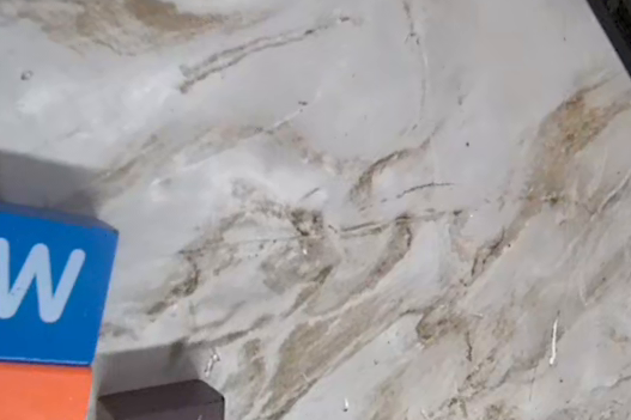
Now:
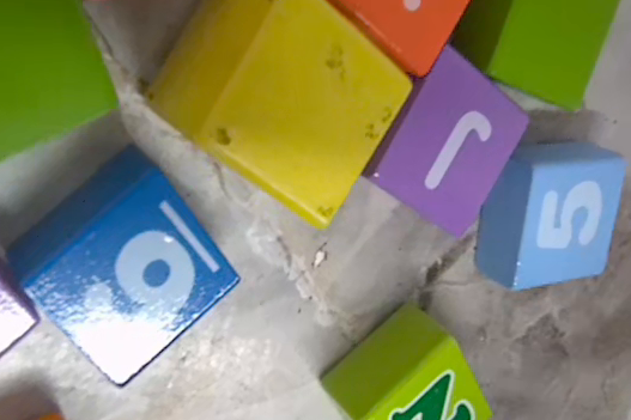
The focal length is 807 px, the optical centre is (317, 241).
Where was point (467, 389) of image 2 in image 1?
out of view
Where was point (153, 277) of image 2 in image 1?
out of view
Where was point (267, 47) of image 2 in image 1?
out of view
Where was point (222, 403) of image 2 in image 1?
out of view
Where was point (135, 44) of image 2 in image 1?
out of view
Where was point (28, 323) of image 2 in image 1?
out of view
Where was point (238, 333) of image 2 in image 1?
out of view
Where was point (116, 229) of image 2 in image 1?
out of view
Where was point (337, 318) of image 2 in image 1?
out of view
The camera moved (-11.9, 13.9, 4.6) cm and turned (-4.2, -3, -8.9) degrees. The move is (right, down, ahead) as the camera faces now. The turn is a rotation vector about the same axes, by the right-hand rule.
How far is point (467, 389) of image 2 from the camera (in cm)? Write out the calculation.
Match in image 1: out of view, so can't triangulate
Depth by eye ≈ 18.6 cm
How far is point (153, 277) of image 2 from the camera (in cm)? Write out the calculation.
Match in image 1: out of view, so can't triangulate
Depth by eye ≈ 14.2 cm
